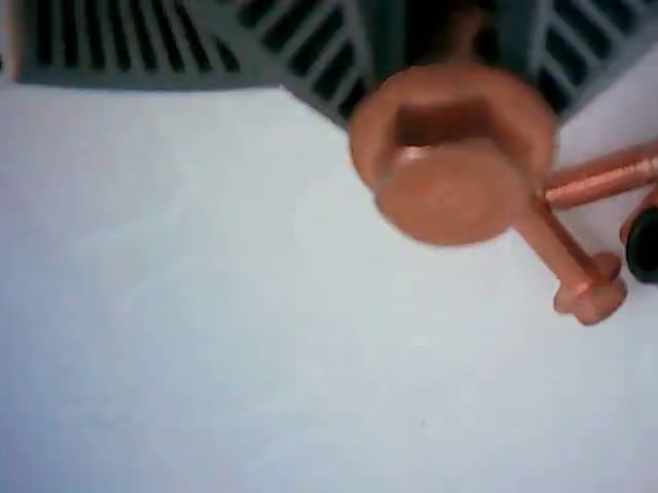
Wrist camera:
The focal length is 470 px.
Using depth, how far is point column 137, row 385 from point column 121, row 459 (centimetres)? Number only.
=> 3
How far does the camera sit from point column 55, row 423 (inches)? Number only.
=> 7
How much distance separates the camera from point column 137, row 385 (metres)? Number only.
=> 0.20
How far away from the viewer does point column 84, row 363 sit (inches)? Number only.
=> 8
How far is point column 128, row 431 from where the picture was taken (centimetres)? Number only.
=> 19
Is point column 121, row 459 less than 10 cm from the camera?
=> no
